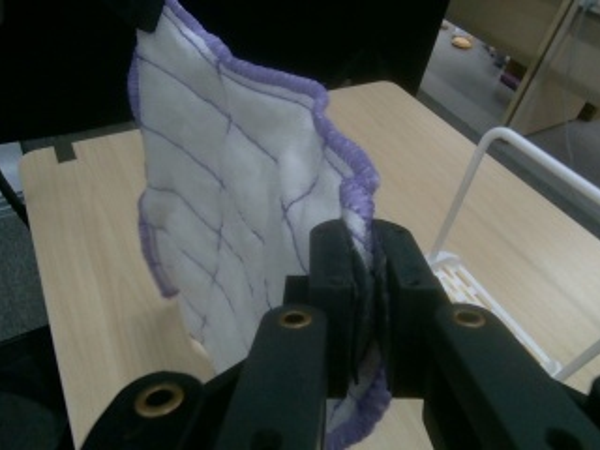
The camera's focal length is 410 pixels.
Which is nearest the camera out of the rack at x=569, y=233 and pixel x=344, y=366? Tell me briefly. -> Measured from the camera, the closer of the rack at x=569, y=233 and pixel x=344, y=366 is pixel x=344, y=366.
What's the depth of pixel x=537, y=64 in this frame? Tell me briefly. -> Pixel x=537, y=64 is at a depth of 1.551m.
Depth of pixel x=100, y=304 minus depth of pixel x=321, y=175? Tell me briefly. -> Depth-wise, pixel x=100, y=304 exceeds pixel x=321, y=175 by 0.253m.
